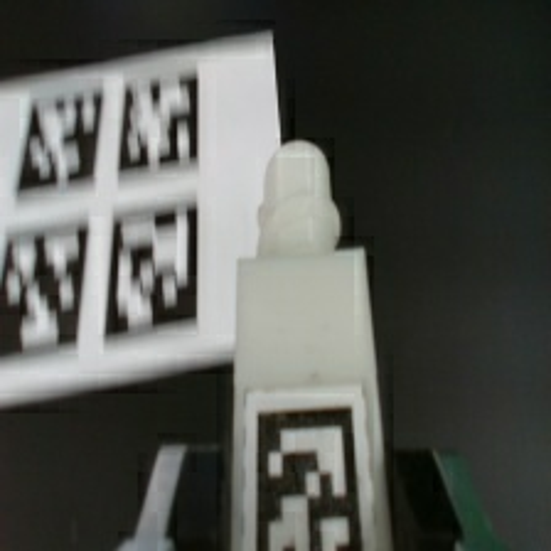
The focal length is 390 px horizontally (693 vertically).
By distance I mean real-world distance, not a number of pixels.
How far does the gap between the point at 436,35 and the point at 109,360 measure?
0.223 m

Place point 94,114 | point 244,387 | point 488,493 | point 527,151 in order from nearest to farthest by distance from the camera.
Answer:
point 244,387 → point 488,493 → point 527,151 → point 94,114

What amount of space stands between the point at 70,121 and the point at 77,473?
128mm

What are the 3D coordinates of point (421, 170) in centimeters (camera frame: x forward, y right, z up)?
(22.0, 8.0, 3.2)

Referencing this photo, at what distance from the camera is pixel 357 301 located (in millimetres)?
84

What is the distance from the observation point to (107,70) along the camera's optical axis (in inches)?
9.99

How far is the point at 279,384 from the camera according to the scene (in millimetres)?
80

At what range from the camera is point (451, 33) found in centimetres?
25.1

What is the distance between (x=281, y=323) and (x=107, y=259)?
159 mm

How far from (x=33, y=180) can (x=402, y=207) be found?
0.213 m

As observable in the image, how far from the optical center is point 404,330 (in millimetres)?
192

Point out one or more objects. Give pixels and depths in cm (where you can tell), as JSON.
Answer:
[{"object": "held leg", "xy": [301, 370], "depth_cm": 8.0}, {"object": "rounded peg", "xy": [296, 193]}]

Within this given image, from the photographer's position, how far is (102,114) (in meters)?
0.243

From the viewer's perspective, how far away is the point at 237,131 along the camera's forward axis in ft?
0.768

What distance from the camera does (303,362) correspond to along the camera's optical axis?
0.081m

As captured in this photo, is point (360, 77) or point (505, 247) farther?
point (360, 77)

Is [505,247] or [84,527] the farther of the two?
[505,247]

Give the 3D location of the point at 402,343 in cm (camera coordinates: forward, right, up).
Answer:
(19.0, 6.0, -2.0)
